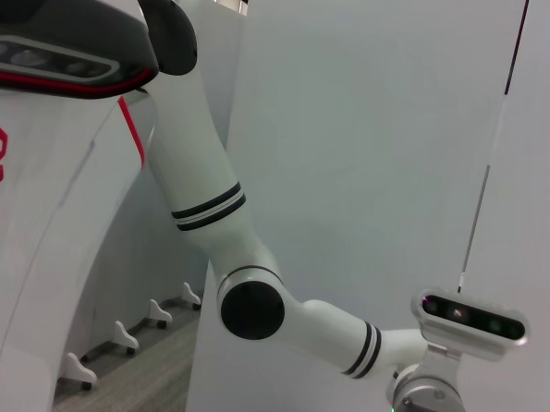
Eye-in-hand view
nearer of the spot at pixel (120,242) and the spot at pixel (329,94) = spot at pixel (329,94)
the spot at pixel (242,360) range from camera (inches) = 36.0
point-to-point distance the spot at pixel (225,79)–the spot at pixel (242,360) (inches) = 92.2
the spot at pixel (532,242) range from camera (inches) = 29.5
